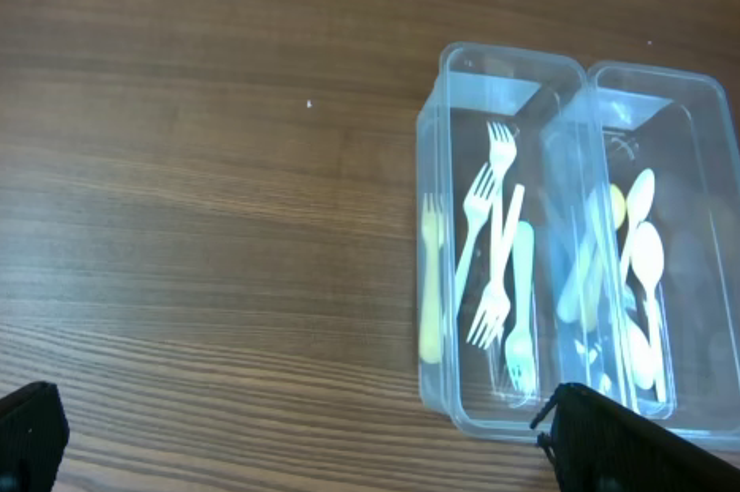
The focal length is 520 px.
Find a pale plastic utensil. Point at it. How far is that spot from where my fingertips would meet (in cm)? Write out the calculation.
Where the fingertips would meet: at (306, 407), depth ~ 9.5 cm
Pale plastic utensil: at (520, 358), depth ~ 46.3 cm
Ahead = object depth - fingertip depth = 46.3 - 9.5 = 36.8 cm
Right of the fingertips ~ 19.0 cm
Down from the fingertips ~ 8.6 cm
Distance = sqrt(ahead**2 + right**2 + down**2) = sqrt(36.8**2 + 19.0**2 + 8.6**2) = 42.3 cm
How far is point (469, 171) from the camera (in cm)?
51.4
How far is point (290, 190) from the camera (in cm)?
48.7
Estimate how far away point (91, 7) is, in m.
0.52
